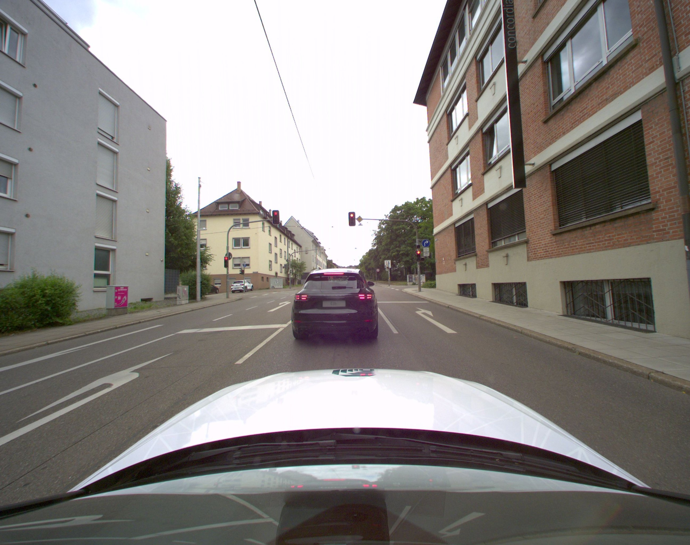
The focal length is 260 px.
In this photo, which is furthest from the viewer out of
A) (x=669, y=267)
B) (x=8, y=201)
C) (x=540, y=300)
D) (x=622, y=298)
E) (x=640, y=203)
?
(x=8, y=201)

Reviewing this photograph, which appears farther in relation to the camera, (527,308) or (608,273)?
(527,308)

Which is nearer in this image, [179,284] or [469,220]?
[469,220]

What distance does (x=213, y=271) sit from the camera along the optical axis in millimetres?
37563

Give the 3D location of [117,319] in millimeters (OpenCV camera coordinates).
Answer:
(-9323, 1926, 10353)

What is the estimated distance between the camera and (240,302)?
16.9 m

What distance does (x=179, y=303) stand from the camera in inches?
602

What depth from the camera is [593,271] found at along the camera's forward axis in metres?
6.89

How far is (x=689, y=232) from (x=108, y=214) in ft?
71.4

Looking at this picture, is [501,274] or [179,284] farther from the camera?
[179,284]

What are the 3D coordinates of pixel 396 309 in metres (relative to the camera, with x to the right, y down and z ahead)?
(1.98, 1.62, 10.89)

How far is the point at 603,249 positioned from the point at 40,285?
667 inches

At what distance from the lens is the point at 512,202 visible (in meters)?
10.5

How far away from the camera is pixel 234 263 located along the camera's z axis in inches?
1483

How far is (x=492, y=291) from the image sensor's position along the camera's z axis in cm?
1186

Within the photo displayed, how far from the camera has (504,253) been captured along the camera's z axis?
10793mm

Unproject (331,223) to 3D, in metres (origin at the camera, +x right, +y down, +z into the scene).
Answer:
(-1.84, -4.60, 25.39)

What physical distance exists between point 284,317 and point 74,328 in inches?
273

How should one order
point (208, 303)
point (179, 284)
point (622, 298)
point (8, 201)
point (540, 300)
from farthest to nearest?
1. point (179, 284)
2. point (208, 303)
3. point (8, 201)
4. point (540, 300)
5. point (622, 298)

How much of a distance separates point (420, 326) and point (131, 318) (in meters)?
11.5

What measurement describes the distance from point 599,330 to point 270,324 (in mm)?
8314

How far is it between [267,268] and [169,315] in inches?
1187

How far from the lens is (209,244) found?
1488 inches
